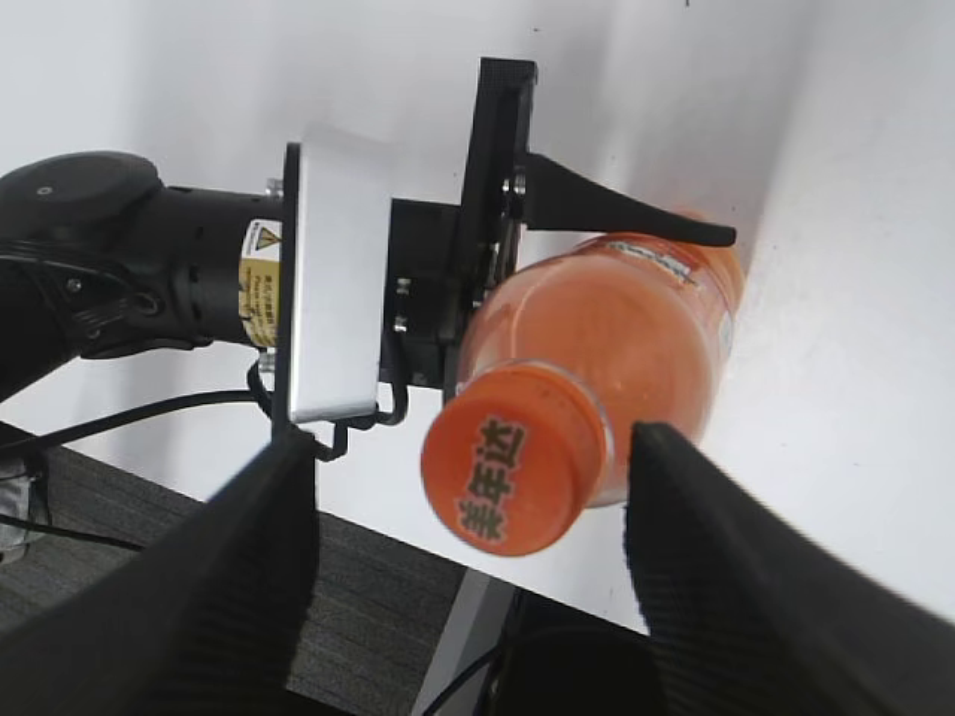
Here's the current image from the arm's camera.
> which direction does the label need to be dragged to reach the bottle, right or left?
right
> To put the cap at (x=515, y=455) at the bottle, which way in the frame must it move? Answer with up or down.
up
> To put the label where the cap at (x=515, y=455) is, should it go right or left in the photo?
right
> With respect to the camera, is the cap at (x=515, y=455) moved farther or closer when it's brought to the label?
farther
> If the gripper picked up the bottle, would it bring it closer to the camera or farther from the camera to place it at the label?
farther
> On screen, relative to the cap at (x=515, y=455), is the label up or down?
up
